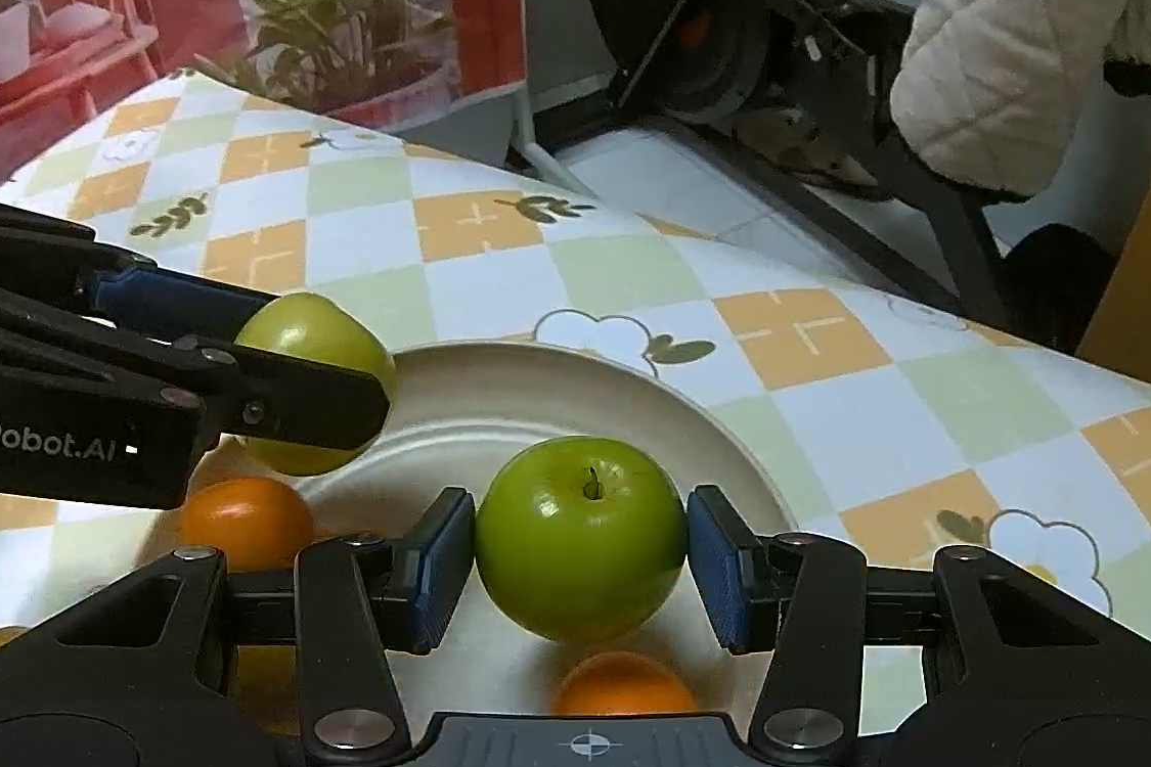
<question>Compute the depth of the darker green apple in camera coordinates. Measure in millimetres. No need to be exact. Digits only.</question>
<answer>130</answer>
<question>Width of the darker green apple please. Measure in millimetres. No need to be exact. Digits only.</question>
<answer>39</answer>
